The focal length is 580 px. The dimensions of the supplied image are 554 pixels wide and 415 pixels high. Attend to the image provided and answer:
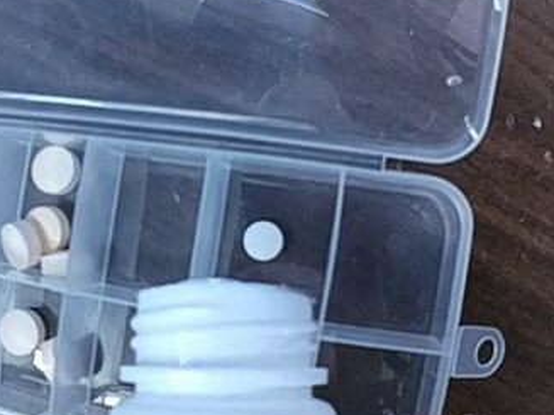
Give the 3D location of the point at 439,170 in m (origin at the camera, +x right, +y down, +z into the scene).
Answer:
(0.035, -0.008, 0.122)

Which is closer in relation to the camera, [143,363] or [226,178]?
[143,363]

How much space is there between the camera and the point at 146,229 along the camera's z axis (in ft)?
0.400

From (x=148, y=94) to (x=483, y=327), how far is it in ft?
0.293

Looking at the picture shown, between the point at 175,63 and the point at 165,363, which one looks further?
the point at 175,63

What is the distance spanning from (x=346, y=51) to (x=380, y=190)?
3.2 centimetres

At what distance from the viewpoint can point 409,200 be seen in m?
0.120

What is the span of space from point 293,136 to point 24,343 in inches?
3.01

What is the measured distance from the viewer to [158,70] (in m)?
0.129

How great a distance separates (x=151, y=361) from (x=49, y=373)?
5.9cm

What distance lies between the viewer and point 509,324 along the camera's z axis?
11.8cm

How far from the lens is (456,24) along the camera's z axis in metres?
0.124

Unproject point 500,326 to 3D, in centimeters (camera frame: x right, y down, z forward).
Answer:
(4.9, 2.6, 11.8)

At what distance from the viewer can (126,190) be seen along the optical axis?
0.394 feet

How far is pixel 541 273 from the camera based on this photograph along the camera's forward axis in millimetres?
118

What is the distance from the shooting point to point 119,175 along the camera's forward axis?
0.118 metres

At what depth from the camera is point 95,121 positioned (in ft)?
0.387

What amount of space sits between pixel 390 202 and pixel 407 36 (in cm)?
3.8

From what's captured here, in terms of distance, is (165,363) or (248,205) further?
(248,205)

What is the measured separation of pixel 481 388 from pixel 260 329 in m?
0.071

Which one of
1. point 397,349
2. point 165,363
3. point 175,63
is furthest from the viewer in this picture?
point 175,63

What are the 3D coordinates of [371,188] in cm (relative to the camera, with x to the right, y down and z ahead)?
(2.0, -0.4, 12.1)

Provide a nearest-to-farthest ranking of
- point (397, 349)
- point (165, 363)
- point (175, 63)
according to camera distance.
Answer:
1. point (165, 363)
2. point (397, 349)
3. point (175, 63)
